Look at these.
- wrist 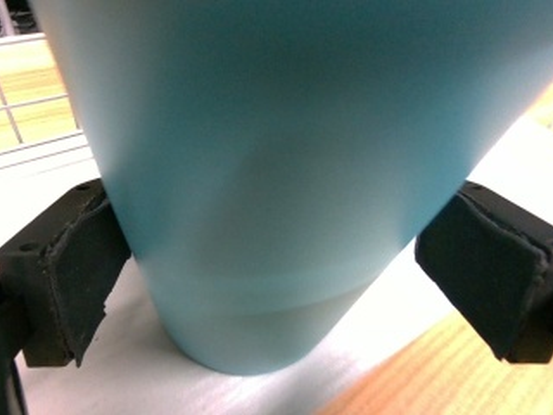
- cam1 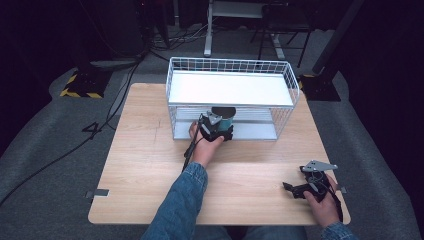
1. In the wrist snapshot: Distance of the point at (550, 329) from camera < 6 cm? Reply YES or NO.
NO
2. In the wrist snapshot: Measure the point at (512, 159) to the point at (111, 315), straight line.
22.4 cm
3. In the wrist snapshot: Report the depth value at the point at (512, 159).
22.3 cm
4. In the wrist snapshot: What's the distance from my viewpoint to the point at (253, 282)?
6.1 cm
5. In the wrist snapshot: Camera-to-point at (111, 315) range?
12.4 cm
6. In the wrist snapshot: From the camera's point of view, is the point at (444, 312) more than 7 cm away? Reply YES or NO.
YES
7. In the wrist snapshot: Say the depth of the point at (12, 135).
18.5 cm
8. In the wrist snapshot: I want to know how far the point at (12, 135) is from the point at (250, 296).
18.7 cm
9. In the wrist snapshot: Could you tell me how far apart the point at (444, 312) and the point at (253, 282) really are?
11.5 cm
